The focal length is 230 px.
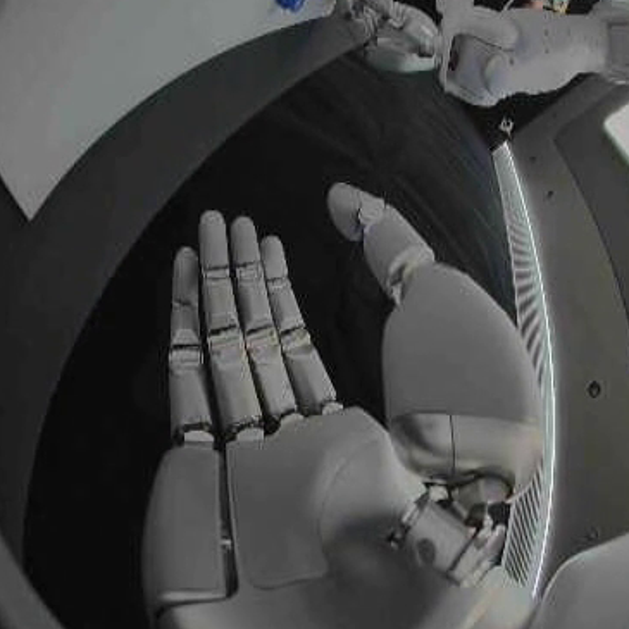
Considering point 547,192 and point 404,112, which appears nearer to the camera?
point 404,112

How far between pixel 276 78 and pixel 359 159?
2.099 ft

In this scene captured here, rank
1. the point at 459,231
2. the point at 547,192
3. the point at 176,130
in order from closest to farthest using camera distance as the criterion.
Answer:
1. the point at 176,130
2. the point at 459,231
3. the point at 547,192

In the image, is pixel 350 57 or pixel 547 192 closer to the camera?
pixel 350 57

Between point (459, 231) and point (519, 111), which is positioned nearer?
point (459, 231)

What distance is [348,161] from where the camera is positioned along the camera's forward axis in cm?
79.5

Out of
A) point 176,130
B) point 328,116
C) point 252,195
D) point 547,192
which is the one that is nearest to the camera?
point 176,130

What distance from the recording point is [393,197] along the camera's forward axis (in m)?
0.868

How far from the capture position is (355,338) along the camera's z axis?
2.070 feet

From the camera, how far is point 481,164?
177.8cm

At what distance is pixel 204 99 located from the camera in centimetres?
16.6

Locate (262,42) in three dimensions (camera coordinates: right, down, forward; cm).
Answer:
(-6.4, -22.4, 17.3)

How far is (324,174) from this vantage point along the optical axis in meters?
0.722

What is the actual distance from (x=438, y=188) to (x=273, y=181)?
97.0 centimetres

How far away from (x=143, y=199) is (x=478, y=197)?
2014mm

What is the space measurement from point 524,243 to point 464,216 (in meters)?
1.149

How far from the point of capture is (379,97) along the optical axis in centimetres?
105.5

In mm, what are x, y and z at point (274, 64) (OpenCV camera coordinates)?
(-63, -264, 236)

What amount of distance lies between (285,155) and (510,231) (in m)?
2.346

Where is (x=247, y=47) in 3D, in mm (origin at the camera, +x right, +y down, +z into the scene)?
(-74, -202, 160)

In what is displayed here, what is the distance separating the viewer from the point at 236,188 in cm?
57.3

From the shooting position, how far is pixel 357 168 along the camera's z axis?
80.8 cm

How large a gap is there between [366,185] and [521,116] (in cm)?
338.9
